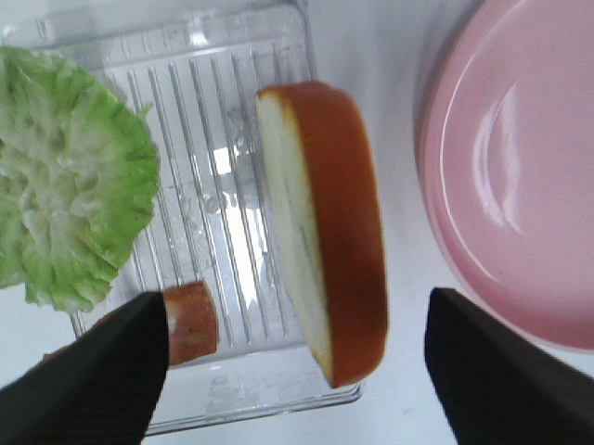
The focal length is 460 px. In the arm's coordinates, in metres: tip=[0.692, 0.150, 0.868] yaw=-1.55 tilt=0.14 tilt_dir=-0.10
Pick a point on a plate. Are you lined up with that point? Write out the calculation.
Plate: pixel (506, 158)
Going straight down, the gripper lands at: (286, 203)
Gap right in the image ~ 0.119 m
Gap up in the image ~ 0.028 m
Image right, in the arm's axes = (cos(yaw), sin(yaw)) = (cos(-1.55), sin(-1.55)) = (0.021, -1.000)
Image up, in the arm's axes = (-sin(yaw), cos(yaw)) = (1.000, 0.021)
Move = gap right * image right + gap up * image up = 0.119 * (0.021, -1.000) + 0.028 * (1.000, 0.021) = (0.030, -0.118) m
New position = tip + move = (0.692, 0.150) + (0.030, -0.118) = (0.722, 0.032) m
Distance to move = sqrt(0.030**2 + (-0.118)**2) = 0.122 m
Lined up (within 0.02 m)? 0.122 >= 0.02, so no
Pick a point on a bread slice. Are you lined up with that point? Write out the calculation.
Bread slice: pixel (318, 164)
Going straight down, the gripper lands at: (286, 203)
Gap right in the image ~ 0.005 m
Gap up in the image ~ 0.041 m
Image right, in the arm's axes = (cos(yaw), sin(yaw)) = (cos(-1.55), sin(-1.55)) = (0.021, -1.000)
Image up, in the arm's axes = (-sin(yaw), cos(yaw)) = (1.000, 0.021)
Move = gap right * image right + gap up * image up = 0.005 * (0.021, -1.000) + 0.041 * (1.000, 0.021) = (0.041, -0.004) m
New position = tip + move = (0.692, 0.150) + (0.041, -0.004) = (0.733, 0.146) m
Distance to move = sqrt(0.041**2 + (-0.004)**2) = 0.041 m
Lined up (within 0.02 m)? 0.041 >= 0.02, so no
